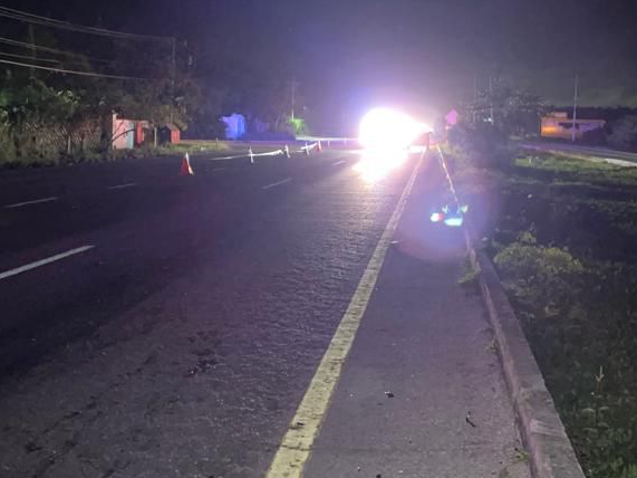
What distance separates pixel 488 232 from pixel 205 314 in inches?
233

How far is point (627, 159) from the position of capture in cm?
4411

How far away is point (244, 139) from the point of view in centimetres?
7444

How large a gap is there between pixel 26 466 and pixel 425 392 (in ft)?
7.85

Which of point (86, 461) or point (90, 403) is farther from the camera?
point (90, 403)

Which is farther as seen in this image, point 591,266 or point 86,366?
point 591,266

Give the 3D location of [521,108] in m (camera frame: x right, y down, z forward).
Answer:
(15.27, -9.75, 51.50)

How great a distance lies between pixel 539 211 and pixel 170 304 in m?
9.48

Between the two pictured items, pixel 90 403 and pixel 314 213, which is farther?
pixel 314 213

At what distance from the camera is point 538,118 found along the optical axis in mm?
55949

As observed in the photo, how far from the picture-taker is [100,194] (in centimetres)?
1787

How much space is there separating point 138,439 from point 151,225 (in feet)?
28.3

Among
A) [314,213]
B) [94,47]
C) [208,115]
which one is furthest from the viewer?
[208,115]

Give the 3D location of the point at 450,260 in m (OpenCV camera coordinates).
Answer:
(1.80, 0.30, 9.61)

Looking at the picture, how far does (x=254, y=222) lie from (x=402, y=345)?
738 centimetres

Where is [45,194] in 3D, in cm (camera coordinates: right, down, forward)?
(-637, -109, 1775)

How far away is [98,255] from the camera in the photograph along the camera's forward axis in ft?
32.1

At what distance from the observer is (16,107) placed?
1243 inches

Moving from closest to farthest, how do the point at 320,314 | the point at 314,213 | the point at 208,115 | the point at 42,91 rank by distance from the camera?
the point at 320,314 < the point at 314,213 < the point at 42,91 < the point at 208,115

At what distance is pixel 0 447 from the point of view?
4278 millimetres

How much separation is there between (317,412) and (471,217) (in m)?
9.42

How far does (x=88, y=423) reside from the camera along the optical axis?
455cm

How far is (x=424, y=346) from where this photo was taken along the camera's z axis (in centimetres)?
588
